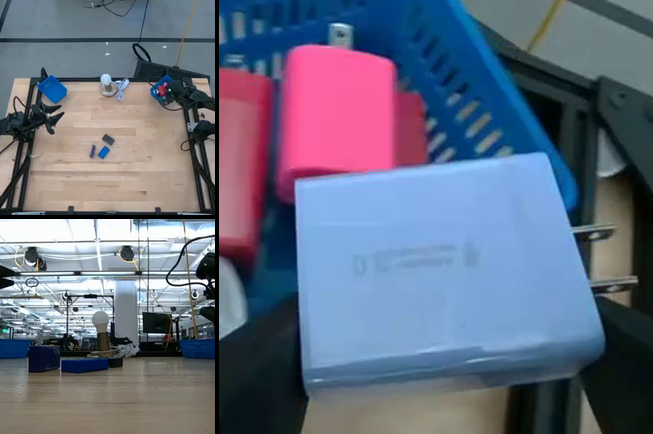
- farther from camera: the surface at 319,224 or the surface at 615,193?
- the surface at 615,193
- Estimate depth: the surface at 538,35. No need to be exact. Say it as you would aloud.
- one hundred thirty-six centimetres
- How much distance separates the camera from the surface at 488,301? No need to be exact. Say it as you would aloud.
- nine centimetres
